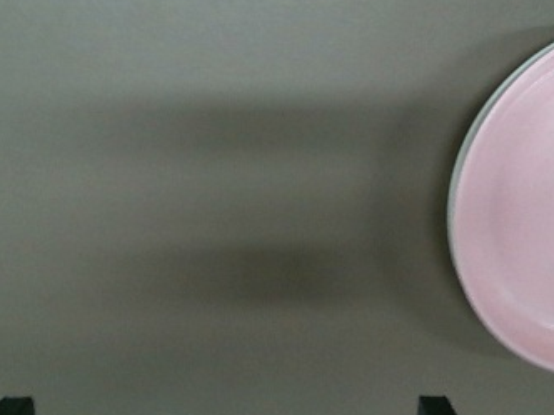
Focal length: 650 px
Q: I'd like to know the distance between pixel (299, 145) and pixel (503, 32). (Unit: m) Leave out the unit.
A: 0.125
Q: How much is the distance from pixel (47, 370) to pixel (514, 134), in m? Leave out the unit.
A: 0.298
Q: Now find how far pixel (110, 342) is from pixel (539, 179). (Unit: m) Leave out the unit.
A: 0.261
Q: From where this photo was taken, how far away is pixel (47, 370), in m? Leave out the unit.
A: 0.385
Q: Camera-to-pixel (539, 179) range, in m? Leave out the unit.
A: 0.356
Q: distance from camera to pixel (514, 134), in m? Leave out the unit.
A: 0.344
